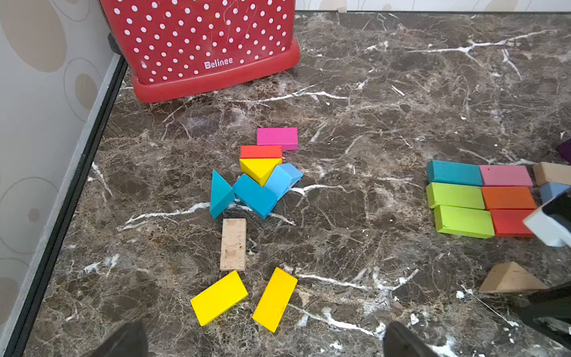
Which one is less deep in the scene, the spot at pixel (349, 192) or the spot at pixel (379, 58)? Answer: The spot at pixel (349, 192).
I'd like the distance from the camera to the spot at pixel (375, 51). Answer: 490 mm.
dist the spot at pixel (57, 144) to the spot at pixel (312, 194)? Answer: 411 mm.
Between the spot at pixel (255, 337) and the spot at pixel (57, 246), what's the distance? Answer: 309 mm.
Distance, the spot at pixel (375, 51) to the spot at pixel (379, 58)? Answer: 18 mm.
Can you tell how far the spot at pixel (312, 194) is from the camera? Answer: 360 mm.
